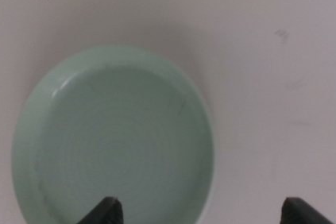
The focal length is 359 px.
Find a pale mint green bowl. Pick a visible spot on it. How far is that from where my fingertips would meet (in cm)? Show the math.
Where the fingertips would meet: pixel (202, 222), depth ≈ 11.9 cm
Pale mint green bowl: pixel (114, 150), depth ≈ 32.0 cm
Forward = object depth − fingertip depth = 32.0 − 11.9 = 20.1 cm
Right of the fingertips ≈ -6.6 cm
Down from the fingertips ≈ -1.0 cm
Straight-line distance = √(forward² + right² + down²) = √(20.1² + (-6.6)² + (-1.0)²) = 21.2 cm
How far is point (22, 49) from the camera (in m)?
0.357
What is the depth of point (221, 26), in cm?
30.1
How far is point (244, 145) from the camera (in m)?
0.289
